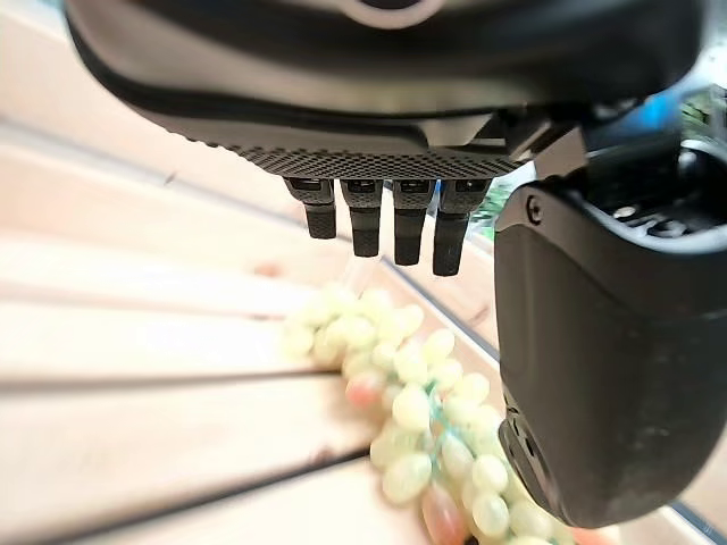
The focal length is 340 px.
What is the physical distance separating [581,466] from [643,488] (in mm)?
10

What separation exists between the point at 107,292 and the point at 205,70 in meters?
0.24

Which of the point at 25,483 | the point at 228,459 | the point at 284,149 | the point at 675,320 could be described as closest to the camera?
the point at 675,320

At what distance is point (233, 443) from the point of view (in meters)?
0.18

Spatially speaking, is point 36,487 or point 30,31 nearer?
point 36,487

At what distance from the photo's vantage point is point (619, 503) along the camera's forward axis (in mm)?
63

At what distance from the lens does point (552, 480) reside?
0.268 ft

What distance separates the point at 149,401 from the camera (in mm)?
176

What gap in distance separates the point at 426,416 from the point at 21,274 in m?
0.25

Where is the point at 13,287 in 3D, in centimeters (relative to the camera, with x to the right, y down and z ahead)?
(-20.8, 0.2, 19.1)

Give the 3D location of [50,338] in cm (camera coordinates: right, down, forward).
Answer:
(-17.2, 2.9, 17.8)

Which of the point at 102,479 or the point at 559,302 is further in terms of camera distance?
the point at 102,479

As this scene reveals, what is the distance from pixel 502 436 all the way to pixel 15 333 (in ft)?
0.76

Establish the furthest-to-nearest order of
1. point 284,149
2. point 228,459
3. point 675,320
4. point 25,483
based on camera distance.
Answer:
1. point 228,459
2. point 25,483
3. point 284,149
4. point 675,320

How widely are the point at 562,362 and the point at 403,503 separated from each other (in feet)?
0.51

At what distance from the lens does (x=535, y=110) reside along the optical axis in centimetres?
5.3

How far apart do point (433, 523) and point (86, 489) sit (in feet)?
0.47

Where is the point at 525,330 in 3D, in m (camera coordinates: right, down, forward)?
(0.032, 0.010, 0.075)

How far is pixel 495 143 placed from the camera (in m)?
0.06

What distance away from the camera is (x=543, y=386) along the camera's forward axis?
74 millimetres

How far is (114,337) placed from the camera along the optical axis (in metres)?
0.20

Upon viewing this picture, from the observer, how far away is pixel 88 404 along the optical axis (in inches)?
6.31

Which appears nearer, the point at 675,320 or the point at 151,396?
the point at 675,320
